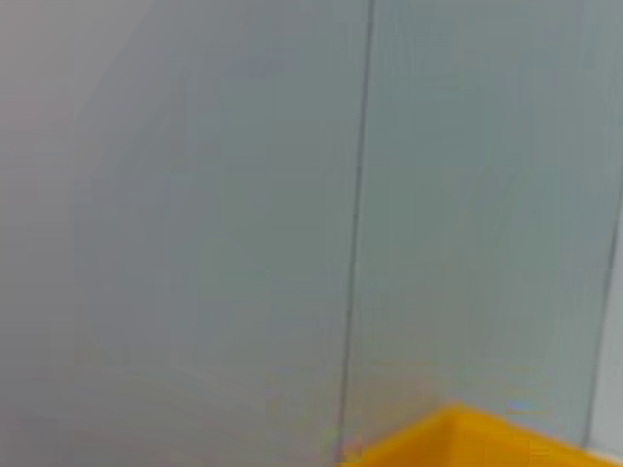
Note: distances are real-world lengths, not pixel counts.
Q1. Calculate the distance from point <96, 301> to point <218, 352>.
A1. 8.5 centimeters

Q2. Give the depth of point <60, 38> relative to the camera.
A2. 37.1 centimeters

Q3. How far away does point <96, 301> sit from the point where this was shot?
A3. 41.0 centimeters

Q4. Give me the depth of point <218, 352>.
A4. 47.4 centimeters

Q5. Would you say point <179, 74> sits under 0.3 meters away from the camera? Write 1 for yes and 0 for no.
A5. 0

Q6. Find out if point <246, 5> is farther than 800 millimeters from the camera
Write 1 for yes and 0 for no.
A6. 0

